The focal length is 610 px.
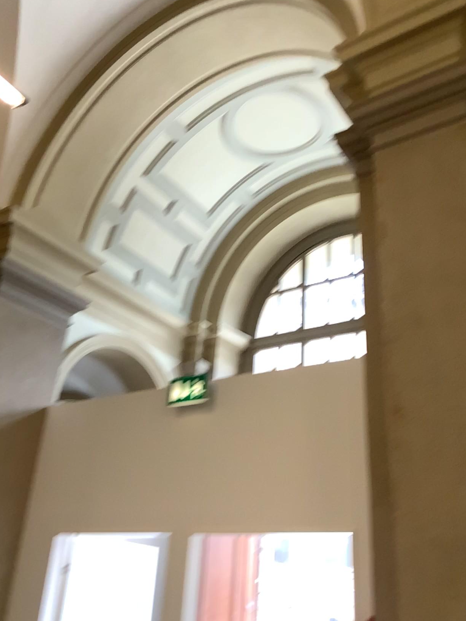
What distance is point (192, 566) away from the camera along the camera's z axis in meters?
4.26

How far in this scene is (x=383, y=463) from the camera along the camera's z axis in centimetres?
289

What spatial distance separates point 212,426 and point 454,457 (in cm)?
232

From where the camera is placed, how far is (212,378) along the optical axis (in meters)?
4.77

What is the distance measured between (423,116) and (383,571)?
235 cm

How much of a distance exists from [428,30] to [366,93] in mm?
516

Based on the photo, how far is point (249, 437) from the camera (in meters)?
4.35

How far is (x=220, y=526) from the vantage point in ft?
13.8

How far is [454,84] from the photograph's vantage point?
3244 millimetres

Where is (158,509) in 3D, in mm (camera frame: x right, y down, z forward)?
(-553, 1477, 4573)

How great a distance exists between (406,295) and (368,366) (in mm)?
439

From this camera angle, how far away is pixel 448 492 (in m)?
2.50

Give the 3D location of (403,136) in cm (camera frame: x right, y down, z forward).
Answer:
(95, -98, 335)

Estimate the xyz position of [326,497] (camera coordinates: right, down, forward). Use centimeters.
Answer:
(59, 119, 386)

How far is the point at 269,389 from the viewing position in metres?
4.41

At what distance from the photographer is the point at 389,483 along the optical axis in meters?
2.80
